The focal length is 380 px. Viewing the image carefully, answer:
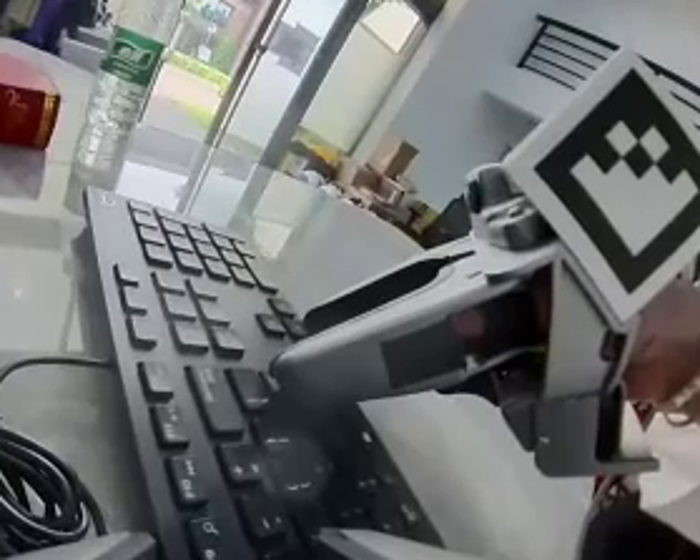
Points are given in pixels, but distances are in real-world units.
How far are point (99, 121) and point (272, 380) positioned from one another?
40.8 centimetres

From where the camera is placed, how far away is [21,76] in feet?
0.752

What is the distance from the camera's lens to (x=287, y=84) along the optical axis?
3.652m

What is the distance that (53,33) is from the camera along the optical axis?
1.675 m

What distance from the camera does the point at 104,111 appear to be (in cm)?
37.0

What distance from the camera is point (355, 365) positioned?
0.512ft

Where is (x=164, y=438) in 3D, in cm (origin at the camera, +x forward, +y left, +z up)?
(9.2, 5.1, -4.4)

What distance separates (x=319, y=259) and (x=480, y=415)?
210 mm

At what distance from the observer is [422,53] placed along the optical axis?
4.246 metres

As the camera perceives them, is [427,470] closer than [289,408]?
No

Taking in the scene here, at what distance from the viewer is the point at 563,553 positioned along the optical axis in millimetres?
228

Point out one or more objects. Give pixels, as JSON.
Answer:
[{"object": "keyboard", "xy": [224, 450]}]

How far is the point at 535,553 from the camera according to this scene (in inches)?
8.11

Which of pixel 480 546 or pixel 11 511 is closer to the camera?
pixel 11 511

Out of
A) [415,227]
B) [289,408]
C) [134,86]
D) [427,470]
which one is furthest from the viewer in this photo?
[415,227]

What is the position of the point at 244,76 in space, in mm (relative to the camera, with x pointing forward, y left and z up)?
(3309, 868, 1908)

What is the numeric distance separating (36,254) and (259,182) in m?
0.420

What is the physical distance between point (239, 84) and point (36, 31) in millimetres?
1915
